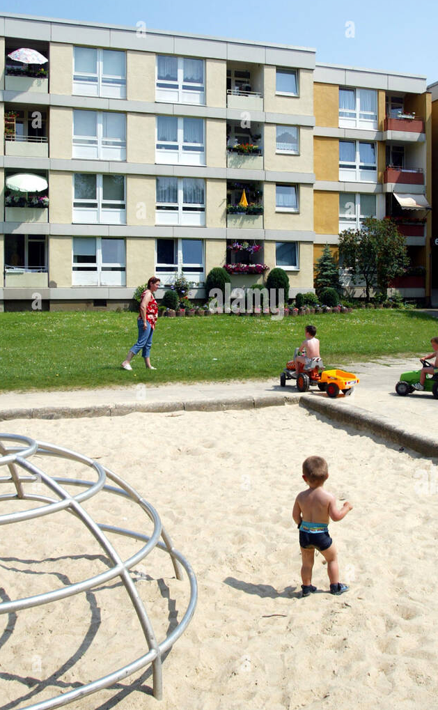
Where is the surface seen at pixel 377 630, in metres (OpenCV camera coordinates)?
(0.99, 1.72, 4.32)

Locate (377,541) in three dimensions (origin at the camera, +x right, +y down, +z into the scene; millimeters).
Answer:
(1304, 1536, 5684)

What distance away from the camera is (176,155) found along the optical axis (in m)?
34.9

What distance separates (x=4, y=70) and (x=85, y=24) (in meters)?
4.46

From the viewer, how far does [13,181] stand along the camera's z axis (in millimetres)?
31552

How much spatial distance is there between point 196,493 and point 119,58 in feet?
103

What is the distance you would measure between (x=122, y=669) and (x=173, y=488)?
3452 mm

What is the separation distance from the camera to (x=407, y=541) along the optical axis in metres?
5.65

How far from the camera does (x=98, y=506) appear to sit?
21.8 feet

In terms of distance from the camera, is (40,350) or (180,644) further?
(40,350)

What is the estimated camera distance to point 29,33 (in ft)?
105

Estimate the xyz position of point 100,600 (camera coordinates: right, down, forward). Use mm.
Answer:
(-831, 1726, 4955)

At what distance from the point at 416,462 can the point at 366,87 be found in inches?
1401

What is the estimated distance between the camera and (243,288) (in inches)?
1384

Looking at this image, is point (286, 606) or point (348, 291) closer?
point (286, 606)

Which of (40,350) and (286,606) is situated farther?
(40,350)

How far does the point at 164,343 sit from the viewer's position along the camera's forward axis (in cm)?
2036

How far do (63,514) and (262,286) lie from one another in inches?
1119

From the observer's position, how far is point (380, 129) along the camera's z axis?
129 ft

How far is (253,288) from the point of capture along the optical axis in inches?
1339

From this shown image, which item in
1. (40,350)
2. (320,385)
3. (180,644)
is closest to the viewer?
(180,644)

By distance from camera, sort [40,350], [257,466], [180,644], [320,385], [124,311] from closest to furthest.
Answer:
[180,644] → [257,466] → [320,385] → [40,350] → [124,311]

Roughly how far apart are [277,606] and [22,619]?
5.61 feet
